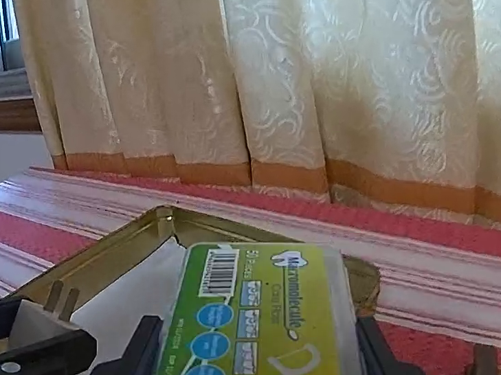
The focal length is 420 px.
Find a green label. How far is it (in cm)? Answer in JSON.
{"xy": [249, 356], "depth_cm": 9.6}
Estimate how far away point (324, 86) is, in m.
0.419
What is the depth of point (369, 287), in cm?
24.4
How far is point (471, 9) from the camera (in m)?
0.295
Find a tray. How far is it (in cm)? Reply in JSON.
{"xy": [92, 269], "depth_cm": 30.4}
